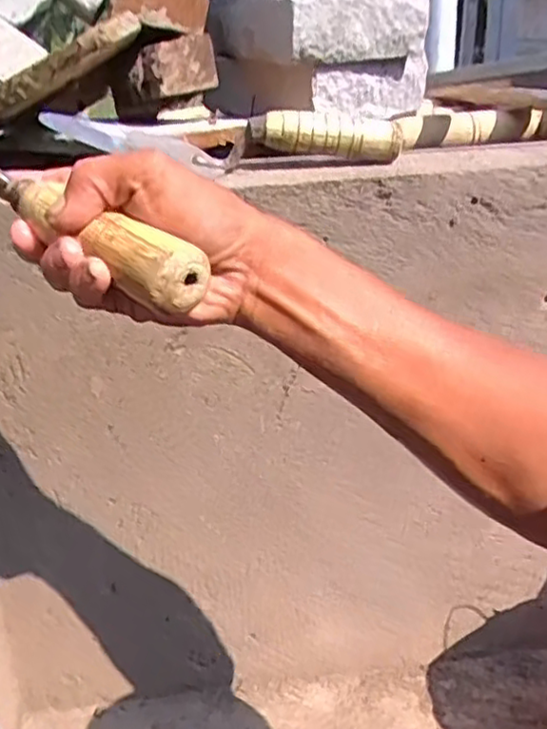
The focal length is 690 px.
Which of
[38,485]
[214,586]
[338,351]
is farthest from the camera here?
[214,586]

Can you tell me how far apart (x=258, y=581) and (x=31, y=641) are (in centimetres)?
22.8

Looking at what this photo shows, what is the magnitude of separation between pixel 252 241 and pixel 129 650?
1.743 ft

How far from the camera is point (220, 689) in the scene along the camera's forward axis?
0.730 metres

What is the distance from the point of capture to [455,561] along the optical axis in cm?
73.9

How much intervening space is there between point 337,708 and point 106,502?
1.079 feet

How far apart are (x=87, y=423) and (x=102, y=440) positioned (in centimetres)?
2.1

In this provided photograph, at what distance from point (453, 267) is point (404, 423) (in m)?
0.308

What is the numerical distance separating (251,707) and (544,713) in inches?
11.84

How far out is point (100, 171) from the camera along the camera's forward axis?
301 millimetres

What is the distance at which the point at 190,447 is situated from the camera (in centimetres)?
63.1

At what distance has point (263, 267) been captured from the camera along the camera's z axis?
12.64 inches

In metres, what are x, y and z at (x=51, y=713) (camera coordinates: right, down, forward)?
(-0.228, 0.359, 0.698)

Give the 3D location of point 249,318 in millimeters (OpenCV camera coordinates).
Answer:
(-12, -22, 334)

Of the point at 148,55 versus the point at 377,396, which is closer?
the point at 377,396

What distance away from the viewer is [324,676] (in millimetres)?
749

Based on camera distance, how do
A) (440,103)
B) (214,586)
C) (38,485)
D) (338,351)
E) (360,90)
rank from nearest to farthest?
(338,351), (38,485), (214,586), (360,90), (440,103)

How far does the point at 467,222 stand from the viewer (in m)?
0.594

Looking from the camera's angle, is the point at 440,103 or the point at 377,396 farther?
the point at 440,103

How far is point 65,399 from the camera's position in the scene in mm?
590

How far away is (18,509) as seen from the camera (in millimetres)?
618

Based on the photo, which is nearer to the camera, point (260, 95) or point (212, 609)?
point (212, 609)

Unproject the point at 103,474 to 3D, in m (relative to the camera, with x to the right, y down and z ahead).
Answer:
(-0.155, 0.100, 0.623)
